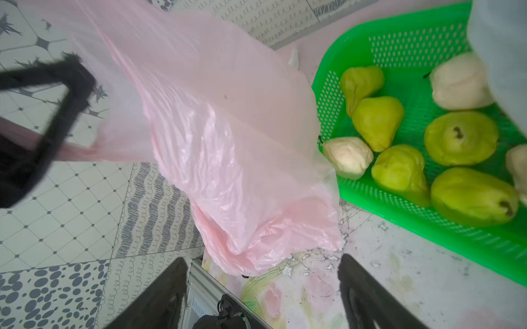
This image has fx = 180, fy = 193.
**The gripper should point straight at the green perforated basket at column 413, row 43. How far must it move in each in-plane direction? I need it in cm. Number only. Positive means right and up.**
23.1, 11.2

**How far ahead, along the approach direction, is the green perforated basket at column 413, row 43 from the gripper fingers? I need it in cm. Number only.**
26.6

